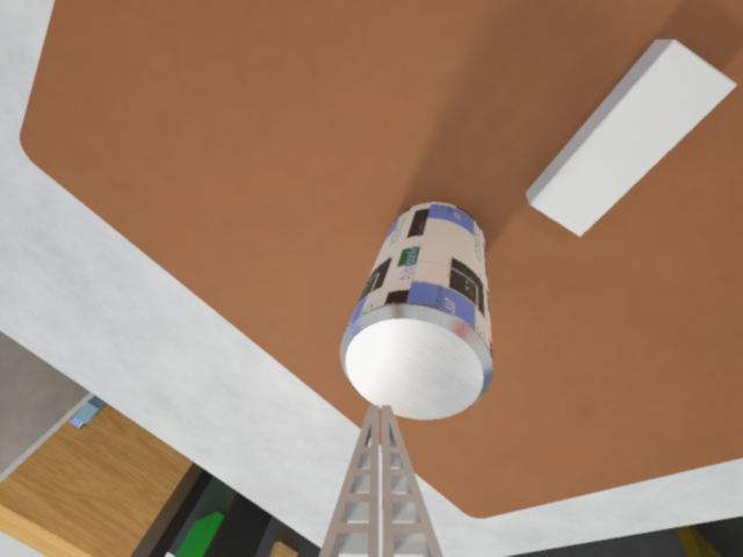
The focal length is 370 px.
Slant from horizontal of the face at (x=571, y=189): 0 degrees
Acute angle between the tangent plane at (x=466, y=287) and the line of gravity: 0 degrees
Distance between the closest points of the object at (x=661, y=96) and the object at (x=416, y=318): 3.3 centimeters
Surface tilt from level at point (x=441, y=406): 0 degrees
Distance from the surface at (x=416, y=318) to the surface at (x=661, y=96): 15.5 centimeters
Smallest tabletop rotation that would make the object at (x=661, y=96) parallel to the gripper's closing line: 61 degrees
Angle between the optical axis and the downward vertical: 34 degrees
